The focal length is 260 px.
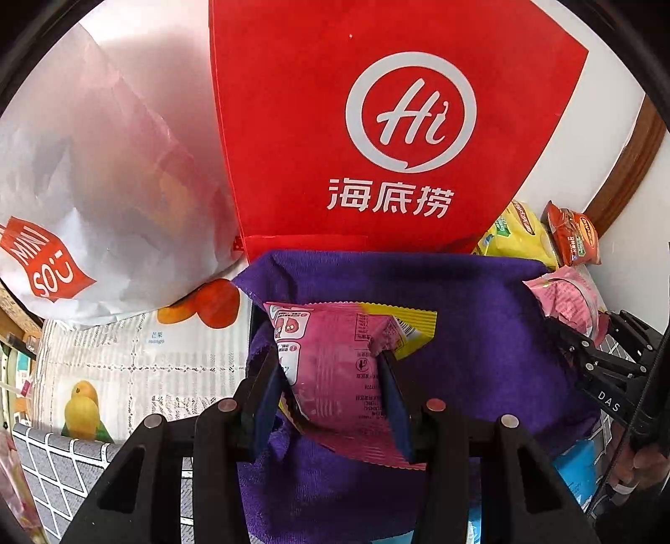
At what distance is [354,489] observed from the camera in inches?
5.26

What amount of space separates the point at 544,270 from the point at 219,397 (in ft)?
1.198

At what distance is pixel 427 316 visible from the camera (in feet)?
0.467

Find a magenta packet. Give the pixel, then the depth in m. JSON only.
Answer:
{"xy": [335, 356], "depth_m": 0.106}

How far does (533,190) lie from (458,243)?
26.1 centimetres

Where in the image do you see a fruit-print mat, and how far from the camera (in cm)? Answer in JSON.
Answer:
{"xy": [134, 356], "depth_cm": 17.1}

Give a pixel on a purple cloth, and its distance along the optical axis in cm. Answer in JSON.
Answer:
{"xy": [481, 327], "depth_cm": 21.4}

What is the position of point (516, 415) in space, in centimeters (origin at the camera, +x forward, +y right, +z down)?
(16.6, 16.8, 11.2)

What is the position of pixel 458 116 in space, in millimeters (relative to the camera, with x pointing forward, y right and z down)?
(116, 78, -106)

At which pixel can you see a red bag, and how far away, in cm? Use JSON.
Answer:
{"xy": [377, 125], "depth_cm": 12.4}

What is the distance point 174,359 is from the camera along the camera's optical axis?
0.580 feet

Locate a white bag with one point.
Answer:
(104,179)

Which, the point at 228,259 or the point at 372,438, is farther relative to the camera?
the point at 228,259

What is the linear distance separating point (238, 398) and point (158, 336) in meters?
0.157

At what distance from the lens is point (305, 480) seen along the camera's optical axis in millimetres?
136

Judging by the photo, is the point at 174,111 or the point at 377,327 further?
the point at 174,111

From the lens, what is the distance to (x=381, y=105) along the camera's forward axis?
113mm

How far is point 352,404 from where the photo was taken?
10.1cm

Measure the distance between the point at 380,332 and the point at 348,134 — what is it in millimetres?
111

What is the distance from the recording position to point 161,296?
181 mm

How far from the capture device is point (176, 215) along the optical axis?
15.2 centimetres

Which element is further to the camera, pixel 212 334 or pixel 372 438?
pixel 212 334
